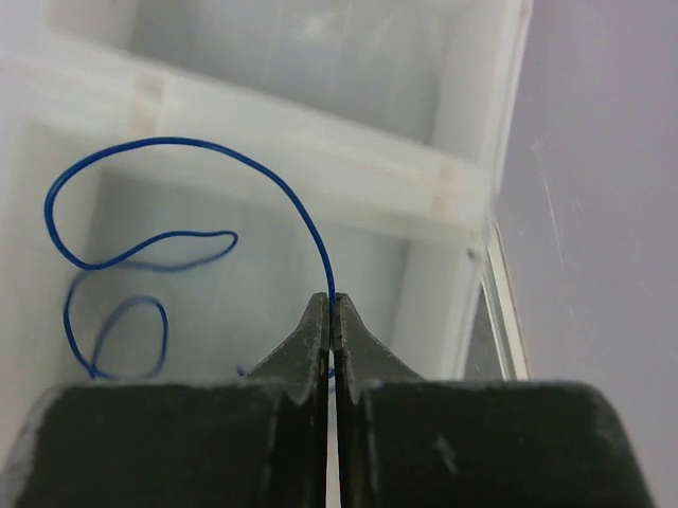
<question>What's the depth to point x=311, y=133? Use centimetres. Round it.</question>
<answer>12 cm</answer>
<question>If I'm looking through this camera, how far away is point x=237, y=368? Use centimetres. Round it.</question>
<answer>19 cm</answer>
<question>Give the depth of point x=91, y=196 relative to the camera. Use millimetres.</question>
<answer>161 mm</answer>
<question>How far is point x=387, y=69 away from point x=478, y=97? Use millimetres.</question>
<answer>49 mm</answer>
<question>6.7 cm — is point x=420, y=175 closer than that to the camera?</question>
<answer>no</answer>
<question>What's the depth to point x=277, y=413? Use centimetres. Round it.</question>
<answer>4 cm</answer>
